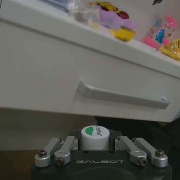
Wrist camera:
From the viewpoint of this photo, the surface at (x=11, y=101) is 266 mm away.
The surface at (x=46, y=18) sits 224 mm from the camera.
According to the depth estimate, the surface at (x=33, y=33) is 229 mm from the camera.
